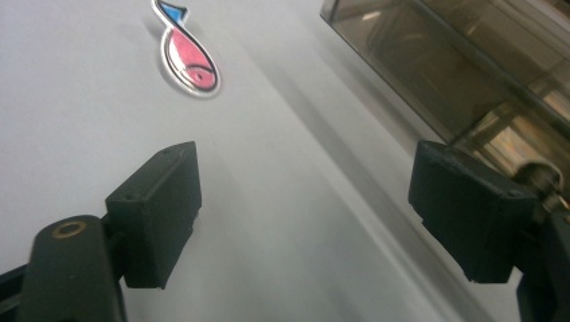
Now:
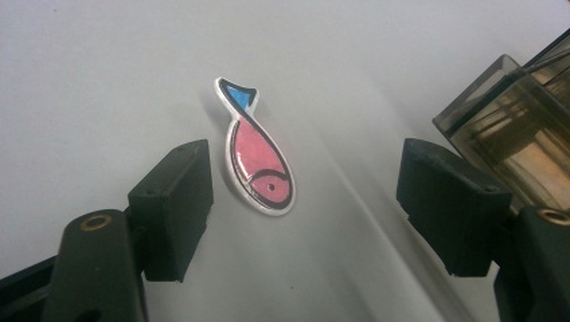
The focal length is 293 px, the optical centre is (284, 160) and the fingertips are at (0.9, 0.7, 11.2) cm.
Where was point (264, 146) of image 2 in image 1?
[194, 48]
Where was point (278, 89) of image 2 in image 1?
[211, 15]
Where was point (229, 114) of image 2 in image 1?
[164, 25]
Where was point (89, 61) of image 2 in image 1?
out of view
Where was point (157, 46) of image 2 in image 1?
out of view
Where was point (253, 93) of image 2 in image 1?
[184, 10]
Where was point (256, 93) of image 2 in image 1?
[187, 10]
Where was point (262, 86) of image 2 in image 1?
[195, 10]
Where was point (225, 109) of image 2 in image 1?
[160, 21]
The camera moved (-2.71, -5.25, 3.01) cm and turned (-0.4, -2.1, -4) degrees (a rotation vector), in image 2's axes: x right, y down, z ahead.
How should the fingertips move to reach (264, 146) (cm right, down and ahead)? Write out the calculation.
In image 1: (194, 48)
Lens distortion: small
With the camera's turn undone = (194, 48) rotated by (0.4, 2.1, 4) degrees = (213, 41)
Disparity in y = 41 - 146 = -105 px
Pixels from centre = 41 - 160 = -119 px
Depth = (focal length * move down - pixels from centre * move ahead) / disparity = (293 * (-5.25) - (-119) * 3.01) / (-105) = (-1538.25 - (-358.19)) / (-105) = -1180.06 / (-105) = 11.2 cm
Right of the camera = (x - centre x) * depth / focal length = (264 - 284) * 11.2 / 293 = -0.8 cm
Down from the camera = (y - centre y) * depth / focal length = (146 - 160) * 11.2 / 293 = -0.5 cm
Offset = (right, down, depth) - fingertips = (-0.8, -0.5, 11.2) - (0.9, 0.7, 11.2) = (-1.7, -1.2, 0.0) cm
Is that point where the fingertips would close? maybe
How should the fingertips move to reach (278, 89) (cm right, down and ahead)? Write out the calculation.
In image 1: (211, 15)
Lens distortion: small
With the camera's turn undone = (211, 15) rotated by (0.4, 2.1, 4) degrees = (232, 9)
Disparity in y = 9 - 89 = -80 px
Pixels from centre = 9 - 160 = -151 px
Depth = (focal length * move down - pixels from centre * move ahead) / disparity = (293 * (-5.25) - (-151) * 3.01) / (-80) = (-1538.25 - (-454.51)) / (-80) = -1083.74 / (-80) = 13.5 cm
Right of the camera = (x - centre x) * depth / focal length = (278 - 284) * 13.5 / 293 = -0.3 cm
Down from the camera = (y - centre y) * depth / focal length = (89 - 160) * 13.5 / 293 = -3.3 cm
Offset = (right, down, depth) - fingertips = (-0.3, -3.3, 13.5) - (0.9, 0.7, 11.2) = (-1.2, -4.0, 2.3) cm
Is that point where the fingertips would close? no
